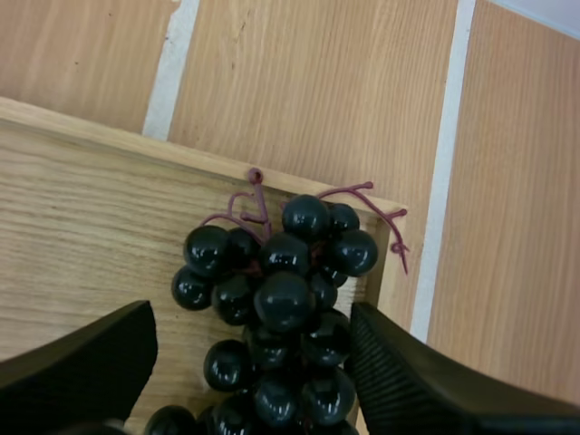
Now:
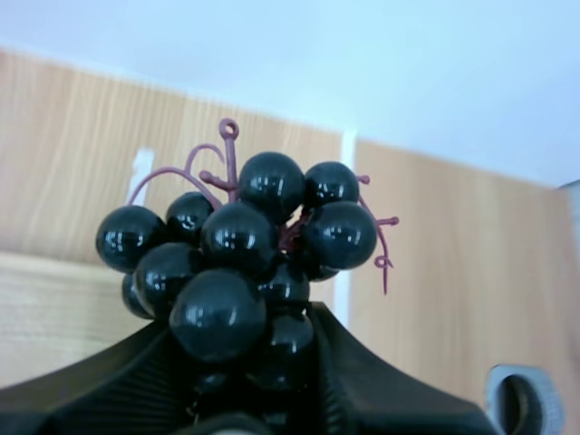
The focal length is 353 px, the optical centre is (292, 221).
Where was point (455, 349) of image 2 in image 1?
[565, 293]
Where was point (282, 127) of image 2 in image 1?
out of view
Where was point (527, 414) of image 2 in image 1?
out of view
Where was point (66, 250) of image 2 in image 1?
[82, 108]
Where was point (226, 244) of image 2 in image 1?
moved
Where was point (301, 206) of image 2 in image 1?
moved
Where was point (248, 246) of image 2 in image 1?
moved
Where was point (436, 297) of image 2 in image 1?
[552, 227]
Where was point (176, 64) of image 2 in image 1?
out of view
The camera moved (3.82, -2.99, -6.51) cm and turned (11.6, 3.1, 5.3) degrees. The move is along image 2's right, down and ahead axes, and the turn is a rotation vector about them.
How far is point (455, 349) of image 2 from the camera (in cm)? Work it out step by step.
In image 1: (565, 293)
Lens distortion: small
Without the rotation = (565, 293) rotated by (-11.6, -3.1, -5.3) degrees = (558, 341)
Parallax in x = 558 - 455 = 103 px
Pixels from centre = 558 - 292 = 266 px
Depth = (focal length * move right - pixels from centre * move ahead) / parallax = (353 * 3.82 - 266 * (-6.51)) / 103 = (1348.46 - (-1731.66)) / 103 = 3080.12 / 103 = 29.9 cm
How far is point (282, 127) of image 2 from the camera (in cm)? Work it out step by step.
In image 1: out of view, so can't triangulate
Depth: about 30.3 cm
